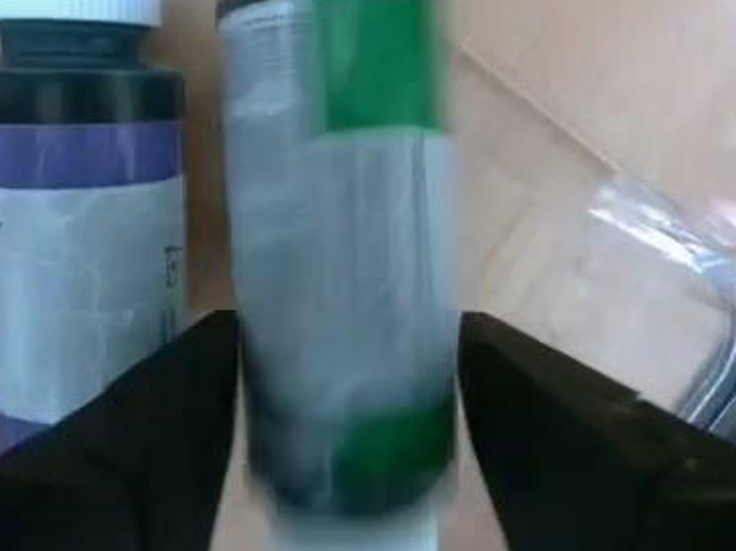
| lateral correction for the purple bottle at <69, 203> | left |
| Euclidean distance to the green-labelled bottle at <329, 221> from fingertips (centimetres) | 3.1 |
